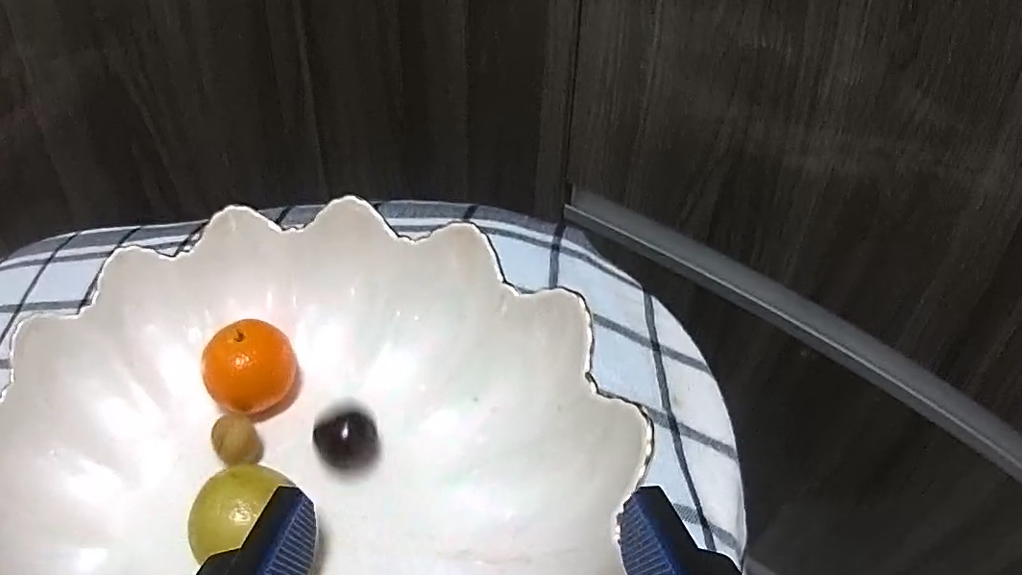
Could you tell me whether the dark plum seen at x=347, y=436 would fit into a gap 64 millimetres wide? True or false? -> True
